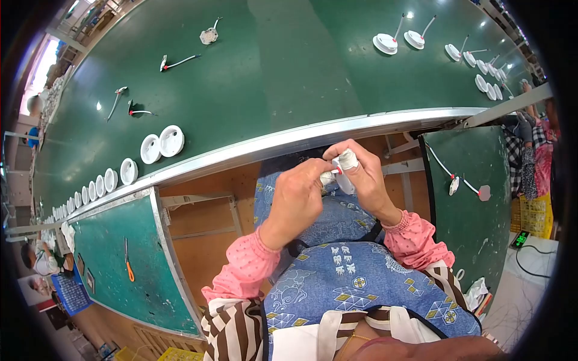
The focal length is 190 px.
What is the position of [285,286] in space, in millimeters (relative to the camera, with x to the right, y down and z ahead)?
(3, 162, 262)

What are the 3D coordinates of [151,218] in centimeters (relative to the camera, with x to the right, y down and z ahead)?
(-35.2, 9.3, 39.4)

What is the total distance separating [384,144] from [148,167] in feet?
3.714

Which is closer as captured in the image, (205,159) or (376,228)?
(205,159)

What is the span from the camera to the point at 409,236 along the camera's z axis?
0.268m

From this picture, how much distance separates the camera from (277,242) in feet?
0.825

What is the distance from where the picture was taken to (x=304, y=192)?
23.0 cm

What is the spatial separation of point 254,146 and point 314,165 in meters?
0.157

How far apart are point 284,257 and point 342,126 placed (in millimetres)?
319

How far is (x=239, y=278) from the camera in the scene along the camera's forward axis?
276 mm

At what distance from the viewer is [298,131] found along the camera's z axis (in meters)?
0.352

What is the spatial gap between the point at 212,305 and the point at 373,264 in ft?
1.007

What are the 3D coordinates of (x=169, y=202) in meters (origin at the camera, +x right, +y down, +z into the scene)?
(-0.345, 0.057, 0.477)

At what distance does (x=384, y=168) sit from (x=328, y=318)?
669 mm

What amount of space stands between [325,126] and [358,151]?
0.399 ft

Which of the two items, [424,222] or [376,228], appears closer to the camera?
[424,222]

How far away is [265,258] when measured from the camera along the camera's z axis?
261mm

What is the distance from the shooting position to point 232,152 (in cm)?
35.2

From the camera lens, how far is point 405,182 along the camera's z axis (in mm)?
874

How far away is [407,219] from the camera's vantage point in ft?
0.876
